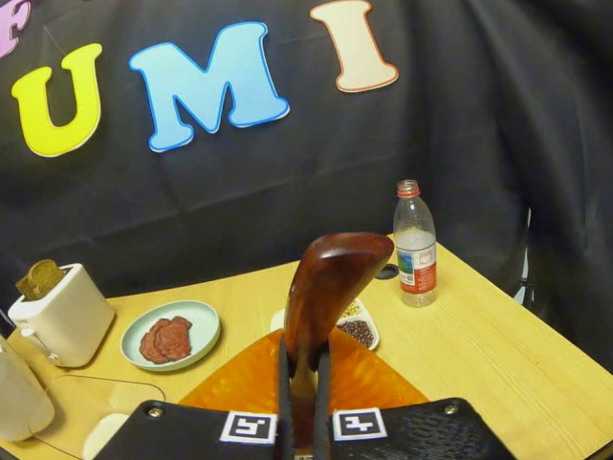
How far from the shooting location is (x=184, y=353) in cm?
45.5

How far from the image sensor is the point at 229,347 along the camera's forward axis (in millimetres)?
472

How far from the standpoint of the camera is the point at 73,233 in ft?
2.276

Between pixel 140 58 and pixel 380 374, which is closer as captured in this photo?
pixel 380 374

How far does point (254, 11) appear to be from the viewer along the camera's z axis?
0.571 m

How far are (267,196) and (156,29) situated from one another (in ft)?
1.929

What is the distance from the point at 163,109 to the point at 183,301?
0.506 meters

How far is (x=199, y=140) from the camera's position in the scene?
26.38 inches

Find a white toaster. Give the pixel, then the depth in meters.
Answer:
(65,318), 0.424 meters

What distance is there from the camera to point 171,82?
610 mm

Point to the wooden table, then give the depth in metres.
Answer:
(509, 366), 0.284 metres

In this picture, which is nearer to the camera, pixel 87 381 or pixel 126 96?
pixel 87 381

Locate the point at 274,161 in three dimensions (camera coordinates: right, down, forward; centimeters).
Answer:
(-7.5, -18.4, 70.8)

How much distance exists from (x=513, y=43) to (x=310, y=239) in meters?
0.759

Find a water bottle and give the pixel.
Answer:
(415,243)

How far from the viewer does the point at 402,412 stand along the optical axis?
0.230 feet

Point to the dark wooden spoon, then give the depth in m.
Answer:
(334, 281), 0.094 m

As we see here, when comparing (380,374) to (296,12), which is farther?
(296,12)

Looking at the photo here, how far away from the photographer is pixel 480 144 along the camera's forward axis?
63.5 centimetres

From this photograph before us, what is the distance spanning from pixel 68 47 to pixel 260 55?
1.919 feet

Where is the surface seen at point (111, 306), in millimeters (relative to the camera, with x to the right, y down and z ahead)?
(-496, 240, 655)
